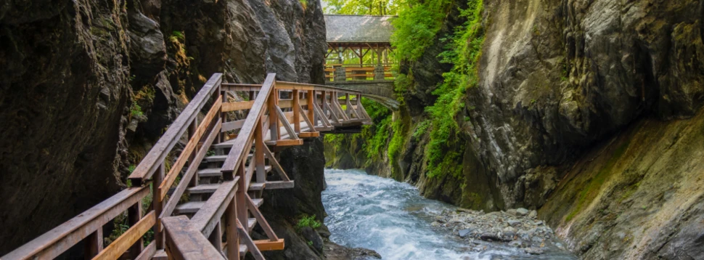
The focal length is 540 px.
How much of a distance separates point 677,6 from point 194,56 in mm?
7696

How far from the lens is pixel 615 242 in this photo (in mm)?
8367

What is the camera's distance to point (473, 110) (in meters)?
14.3

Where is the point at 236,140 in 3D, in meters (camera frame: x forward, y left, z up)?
(5.14, 1.10, -0.10)

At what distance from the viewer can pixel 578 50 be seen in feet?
35.1

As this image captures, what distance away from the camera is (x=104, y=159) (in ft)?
16.6

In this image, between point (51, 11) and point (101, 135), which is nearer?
point (51, 11)

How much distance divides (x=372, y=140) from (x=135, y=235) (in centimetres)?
2725

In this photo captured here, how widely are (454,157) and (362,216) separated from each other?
4.51m

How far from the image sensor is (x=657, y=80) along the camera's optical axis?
29.3ft

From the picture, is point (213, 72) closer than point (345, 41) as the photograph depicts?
Yes

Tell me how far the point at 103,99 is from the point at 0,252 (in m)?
1.45

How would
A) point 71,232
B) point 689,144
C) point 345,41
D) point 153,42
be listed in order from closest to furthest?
point 71,232 → point 153,42 → point 689,144 → point 345,41

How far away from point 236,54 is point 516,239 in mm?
6962

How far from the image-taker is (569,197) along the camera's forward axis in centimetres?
1102

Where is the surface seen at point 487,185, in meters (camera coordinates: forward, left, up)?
(14.71, -3.71, -1.52)

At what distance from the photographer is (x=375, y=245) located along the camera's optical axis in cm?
1160

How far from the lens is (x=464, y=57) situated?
16016 millimetres

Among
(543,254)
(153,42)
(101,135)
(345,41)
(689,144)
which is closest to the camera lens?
(101,135)

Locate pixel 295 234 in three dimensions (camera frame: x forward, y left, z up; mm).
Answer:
(10633, 1127, -2075)

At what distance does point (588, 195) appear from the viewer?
33.7 feet

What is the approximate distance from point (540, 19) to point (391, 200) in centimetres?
750

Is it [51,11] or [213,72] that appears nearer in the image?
[51,11]
